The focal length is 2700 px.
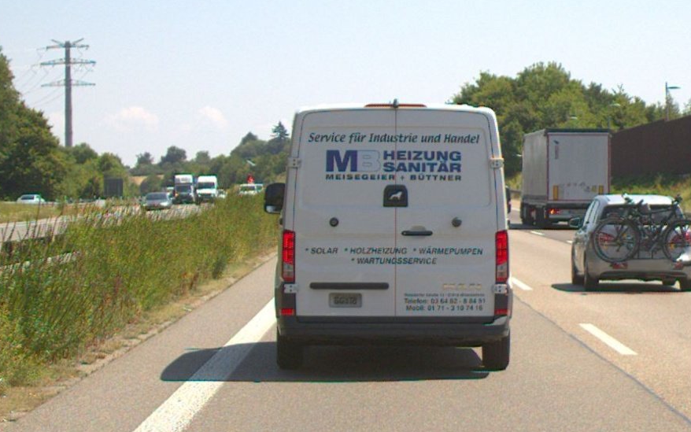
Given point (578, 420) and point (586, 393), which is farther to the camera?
point (586, 393)

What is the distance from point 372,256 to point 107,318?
6.52 meters

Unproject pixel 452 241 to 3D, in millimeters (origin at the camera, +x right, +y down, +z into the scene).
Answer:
(847, 201, 21220)

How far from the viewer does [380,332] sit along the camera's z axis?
21.1 meters

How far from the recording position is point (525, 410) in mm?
19169

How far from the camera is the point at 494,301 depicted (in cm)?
2125

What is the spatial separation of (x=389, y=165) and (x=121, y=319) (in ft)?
25.1

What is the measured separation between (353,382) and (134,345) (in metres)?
5.51

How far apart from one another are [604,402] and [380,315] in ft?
7.22

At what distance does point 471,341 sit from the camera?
69.4 feet

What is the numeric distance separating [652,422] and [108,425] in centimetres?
366

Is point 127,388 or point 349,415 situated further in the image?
point 127,388

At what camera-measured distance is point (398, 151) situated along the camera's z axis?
21263mm

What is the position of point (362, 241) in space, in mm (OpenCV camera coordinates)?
(135, 202, 21228)

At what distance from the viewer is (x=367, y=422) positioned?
1798 cm

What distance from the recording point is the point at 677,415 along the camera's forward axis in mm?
18887

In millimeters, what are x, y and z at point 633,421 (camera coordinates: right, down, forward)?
(1956, 1388, 18275)

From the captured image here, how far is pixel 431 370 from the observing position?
23.4 metres

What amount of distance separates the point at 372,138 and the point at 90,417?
397cm

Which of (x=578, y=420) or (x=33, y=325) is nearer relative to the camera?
(x=578, y=420)

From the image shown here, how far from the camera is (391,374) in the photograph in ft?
75.1
